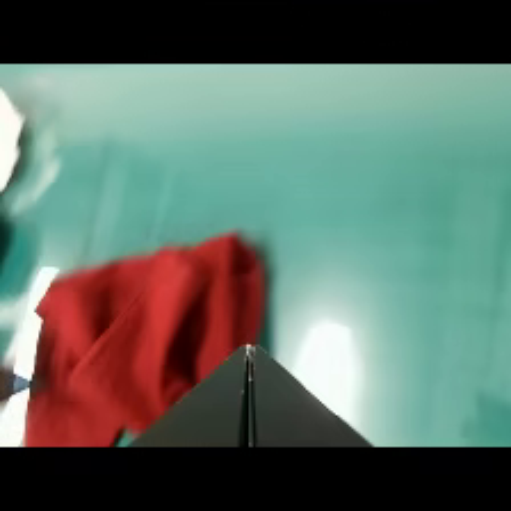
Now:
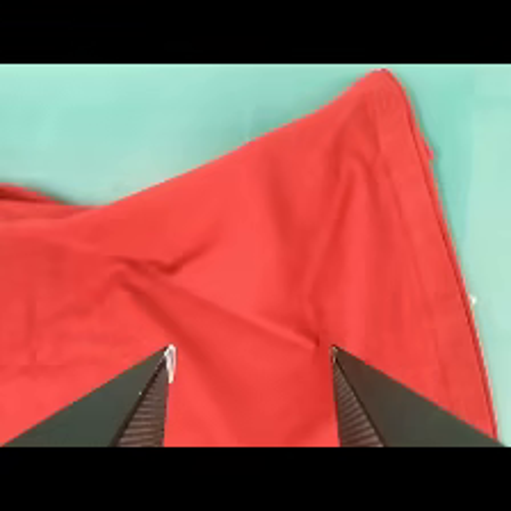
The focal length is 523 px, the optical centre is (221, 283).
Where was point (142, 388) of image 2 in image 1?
on the gripper
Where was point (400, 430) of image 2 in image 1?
on the gripper
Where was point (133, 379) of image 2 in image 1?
on the gripper
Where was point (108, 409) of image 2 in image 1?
on the gripper
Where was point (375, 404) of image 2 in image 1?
on the gripper
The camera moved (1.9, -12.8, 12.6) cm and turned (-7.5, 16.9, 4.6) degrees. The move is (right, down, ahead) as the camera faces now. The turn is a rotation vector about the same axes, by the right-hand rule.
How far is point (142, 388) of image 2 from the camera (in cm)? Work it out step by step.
In image 1: it moves with the camera, so can't triangulate
Depth by eye ≈ 13.3 cm
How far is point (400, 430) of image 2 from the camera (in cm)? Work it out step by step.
In image 1: it moves with the camera, so can't triangulate
Depth by eye ≈ 12.0 cm
